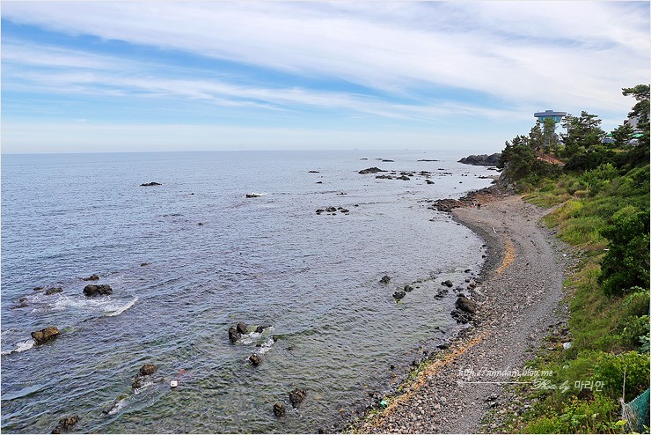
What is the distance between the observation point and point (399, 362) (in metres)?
22.1

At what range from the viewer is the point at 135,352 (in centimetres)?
2319

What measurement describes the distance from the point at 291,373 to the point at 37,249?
40.9 m

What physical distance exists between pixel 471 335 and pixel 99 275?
1340 inches

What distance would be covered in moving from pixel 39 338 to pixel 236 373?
14179 millimetres

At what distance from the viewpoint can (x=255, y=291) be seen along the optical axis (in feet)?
107

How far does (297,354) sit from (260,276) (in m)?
14.2

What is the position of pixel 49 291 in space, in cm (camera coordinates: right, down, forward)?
(-2359, 636, 3186)

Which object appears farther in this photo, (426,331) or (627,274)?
(426,331)

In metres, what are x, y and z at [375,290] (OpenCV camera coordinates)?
(4.39, 6.42, 32.94)

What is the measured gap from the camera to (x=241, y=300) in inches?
1214

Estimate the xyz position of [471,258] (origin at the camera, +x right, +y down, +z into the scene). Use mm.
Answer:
(16244, 4537, 41312)

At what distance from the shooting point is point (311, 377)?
20.9m

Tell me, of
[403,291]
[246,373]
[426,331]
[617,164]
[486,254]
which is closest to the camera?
[246,373]

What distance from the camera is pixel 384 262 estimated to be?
40438mm

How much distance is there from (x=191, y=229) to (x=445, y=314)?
41.9 meters

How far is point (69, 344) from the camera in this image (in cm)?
2425

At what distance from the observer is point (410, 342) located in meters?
24.3

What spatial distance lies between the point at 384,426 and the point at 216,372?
33.1 ft

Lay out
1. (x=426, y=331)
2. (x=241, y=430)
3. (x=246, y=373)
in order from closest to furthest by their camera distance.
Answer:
(x=241, y=430)
(x=246, y=373)
(x=426, y=331)

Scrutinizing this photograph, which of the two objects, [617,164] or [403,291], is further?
[617,164]

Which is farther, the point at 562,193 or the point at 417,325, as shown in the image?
the point at 562,193

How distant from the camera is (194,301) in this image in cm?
3067
